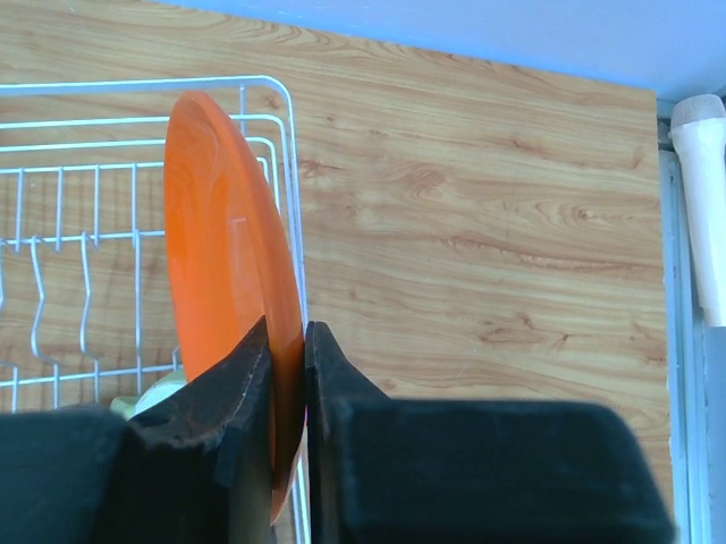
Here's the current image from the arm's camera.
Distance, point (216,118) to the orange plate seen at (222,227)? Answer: approximately 0.053 metres
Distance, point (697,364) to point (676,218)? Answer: approximately 0.150 metres
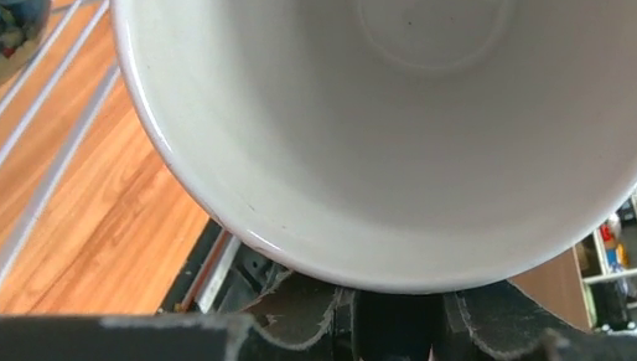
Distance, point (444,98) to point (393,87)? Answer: approximately 0.013 metres
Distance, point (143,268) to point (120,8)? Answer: approximately 0.335 metres
